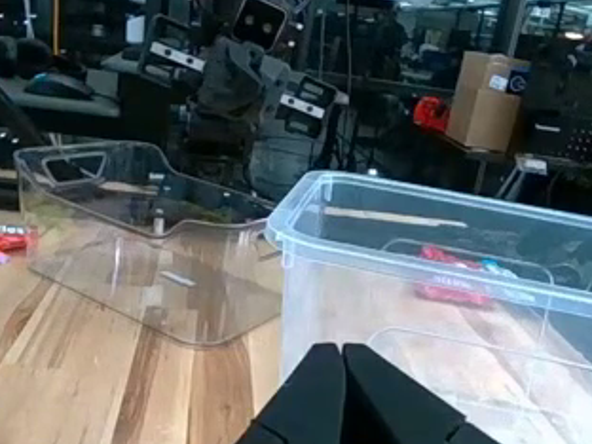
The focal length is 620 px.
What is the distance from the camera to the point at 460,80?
8.794 feet

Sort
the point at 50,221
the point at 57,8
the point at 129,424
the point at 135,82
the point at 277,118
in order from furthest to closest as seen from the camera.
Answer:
the point at 57,8, the point at 135,82, the point at 277,118, the point at 50,221, the point at 129,424

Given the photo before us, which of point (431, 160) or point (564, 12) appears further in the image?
point (564, 12)

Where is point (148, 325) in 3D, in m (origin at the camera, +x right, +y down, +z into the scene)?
(-0.121, 0.085, 0.498)

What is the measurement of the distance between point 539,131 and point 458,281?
2276mm

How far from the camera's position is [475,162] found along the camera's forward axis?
2659 millimetres

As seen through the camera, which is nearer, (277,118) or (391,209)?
(391,209)

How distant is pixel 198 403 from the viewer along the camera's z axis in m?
0.41

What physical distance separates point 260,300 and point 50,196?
0.20 m

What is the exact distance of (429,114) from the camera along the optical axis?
2998 millimetres

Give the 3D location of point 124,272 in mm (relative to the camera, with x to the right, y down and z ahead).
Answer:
(-138, 41, 490)

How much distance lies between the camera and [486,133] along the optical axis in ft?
8.21

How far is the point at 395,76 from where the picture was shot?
3.83m

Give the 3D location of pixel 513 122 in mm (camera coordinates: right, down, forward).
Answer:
(860, -391, 2471)

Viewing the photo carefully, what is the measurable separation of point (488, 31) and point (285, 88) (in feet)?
11.39

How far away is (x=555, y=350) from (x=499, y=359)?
0.089 ft

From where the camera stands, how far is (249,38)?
0.59 meters

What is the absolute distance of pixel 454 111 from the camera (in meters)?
2.69

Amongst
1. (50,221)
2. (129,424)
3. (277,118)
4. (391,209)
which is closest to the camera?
(129,424)

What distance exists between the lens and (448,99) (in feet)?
9.67

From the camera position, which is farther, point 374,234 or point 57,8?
point 57,8

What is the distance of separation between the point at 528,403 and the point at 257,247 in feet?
0.75

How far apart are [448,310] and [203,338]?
0.23m
